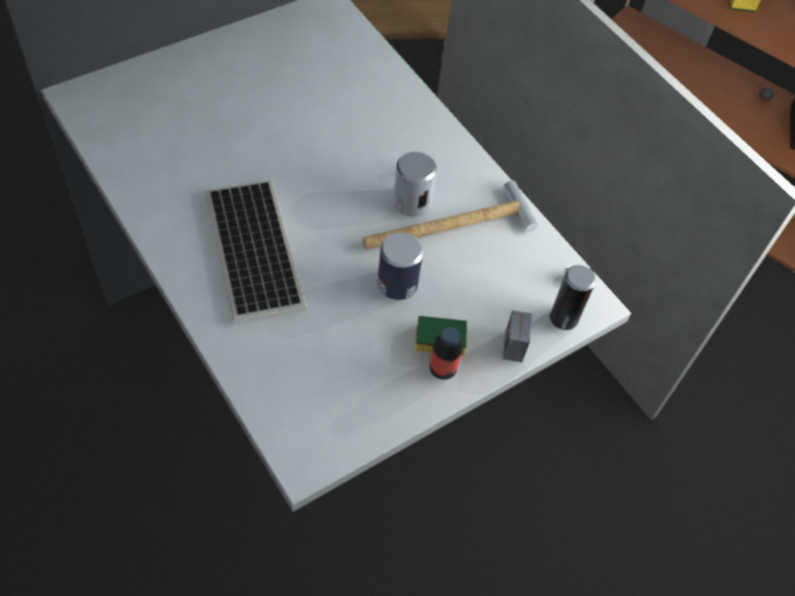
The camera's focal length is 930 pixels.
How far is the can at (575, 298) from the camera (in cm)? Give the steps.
True span ≈ 5.0 cm
Opposite edges: (558, 291), (586, 303)
Span in the image = √((586 − 558)² + (303 − 291)²) = 30 px
Depth = focal length × true span / span in the image = 930 × 5.0 / 30 = 155.0 cm
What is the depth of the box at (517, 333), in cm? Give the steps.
True span ≈ 8.5 cm
Opposite edges: (514, 360), (520, 312)
Span in the image = √((520 − 514)² + (360 − 312)²) = 48 px
Depth = focal length × true span / span in the image = 930 × 8.5 / 48 = 164.7 cm
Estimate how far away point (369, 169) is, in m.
1.835
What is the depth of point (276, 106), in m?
1.911
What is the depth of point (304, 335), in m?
1.613
